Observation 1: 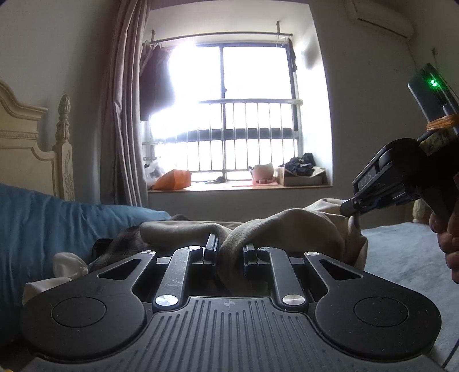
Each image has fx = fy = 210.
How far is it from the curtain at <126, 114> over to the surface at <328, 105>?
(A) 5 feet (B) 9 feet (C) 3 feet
(A) 5 feet

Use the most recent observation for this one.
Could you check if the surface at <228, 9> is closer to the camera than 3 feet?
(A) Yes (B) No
(B) No

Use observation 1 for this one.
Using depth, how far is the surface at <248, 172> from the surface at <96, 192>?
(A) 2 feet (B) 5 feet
(B) 5 feet

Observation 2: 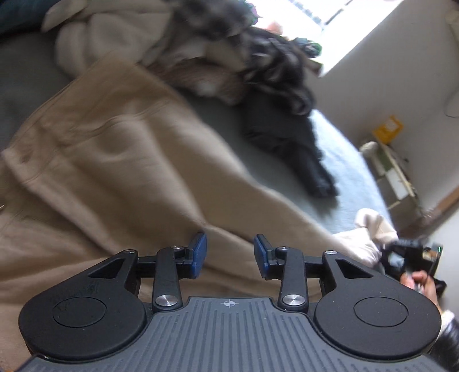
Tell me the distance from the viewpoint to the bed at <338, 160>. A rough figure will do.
2 feet

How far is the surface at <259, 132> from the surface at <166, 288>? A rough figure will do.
1 foot

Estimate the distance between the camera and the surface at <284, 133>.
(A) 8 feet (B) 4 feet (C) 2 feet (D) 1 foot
(D) 1 foot

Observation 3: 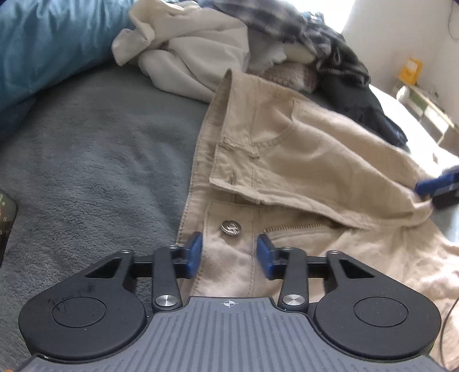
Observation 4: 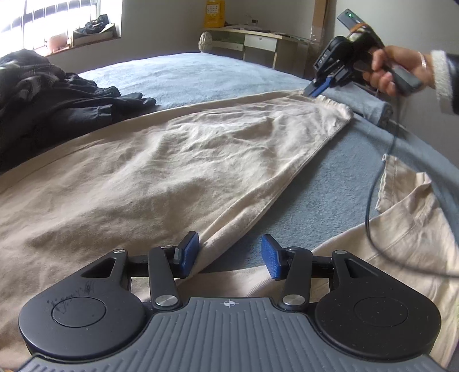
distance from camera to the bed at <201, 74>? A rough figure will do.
2 feet

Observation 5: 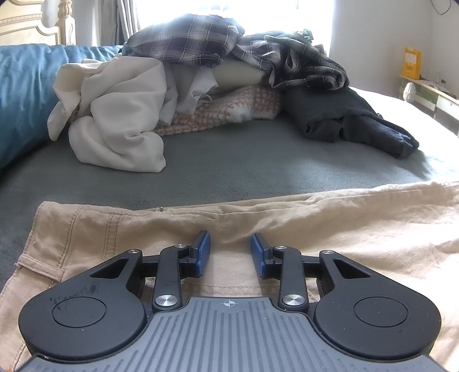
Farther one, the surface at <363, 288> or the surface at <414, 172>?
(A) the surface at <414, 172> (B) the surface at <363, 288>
(A) the surface at <414, 172>

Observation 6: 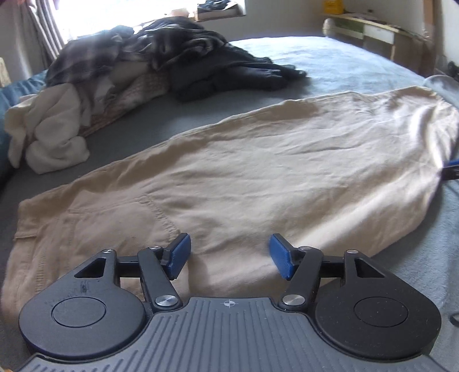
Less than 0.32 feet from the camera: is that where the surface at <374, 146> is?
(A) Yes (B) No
(B) No

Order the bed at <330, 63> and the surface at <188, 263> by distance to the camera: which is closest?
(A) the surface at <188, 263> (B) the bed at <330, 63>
(A) the surface at <188, 263>

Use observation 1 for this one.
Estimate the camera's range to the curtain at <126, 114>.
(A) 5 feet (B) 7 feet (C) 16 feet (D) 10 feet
(A) 5 feet

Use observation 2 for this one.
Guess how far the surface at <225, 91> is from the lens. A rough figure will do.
1 foot

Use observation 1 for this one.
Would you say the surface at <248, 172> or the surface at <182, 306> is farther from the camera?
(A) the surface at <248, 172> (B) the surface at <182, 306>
(A) the surface at <248, 172>

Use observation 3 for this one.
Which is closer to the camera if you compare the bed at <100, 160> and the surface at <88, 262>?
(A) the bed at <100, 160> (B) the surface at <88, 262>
(B) the surface at <88, 262>

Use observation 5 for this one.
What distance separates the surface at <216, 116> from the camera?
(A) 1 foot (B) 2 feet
(A) 1 foot

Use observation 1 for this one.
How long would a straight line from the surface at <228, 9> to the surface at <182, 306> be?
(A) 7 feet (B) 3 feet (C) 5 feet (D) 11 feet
(A) 7 feet

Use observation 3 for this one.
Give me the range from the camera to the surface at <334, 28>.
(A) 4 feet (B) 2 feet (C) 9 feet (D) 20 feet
(A) 4 feet

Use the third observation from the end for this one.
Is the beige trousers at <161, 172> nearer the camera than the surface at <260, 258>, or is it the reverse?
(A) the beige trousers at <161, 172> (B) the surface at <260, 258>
(B) the surface at <260, 258>

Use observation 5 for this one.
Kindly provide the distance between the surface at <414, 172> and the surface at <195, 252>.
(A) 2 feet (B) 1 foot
(B) 1 foot

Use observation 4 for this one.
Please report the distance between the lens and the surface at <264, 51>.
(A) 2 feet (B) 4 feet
(B) 4 feet

